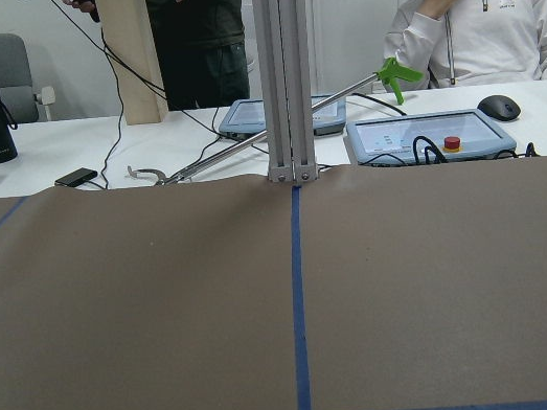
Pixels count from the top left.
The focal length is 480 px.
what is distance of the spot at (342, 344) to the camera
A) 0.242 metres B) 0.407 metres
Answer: B
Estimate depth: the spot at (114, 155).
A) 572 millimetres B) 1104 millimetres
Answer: B
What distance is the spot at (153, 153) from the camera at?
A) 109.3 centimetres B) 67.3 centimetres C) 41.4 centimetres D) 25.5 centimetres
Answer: A
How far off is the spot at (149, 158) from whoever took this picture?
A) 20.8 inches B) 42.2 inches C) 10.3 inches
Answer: B
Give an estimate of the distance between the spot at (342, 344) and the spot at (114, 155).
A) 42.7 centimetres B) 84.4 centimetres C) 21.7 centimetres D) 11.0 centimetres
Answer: B
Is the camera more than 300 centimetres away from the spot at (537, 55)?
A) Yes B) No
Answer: B
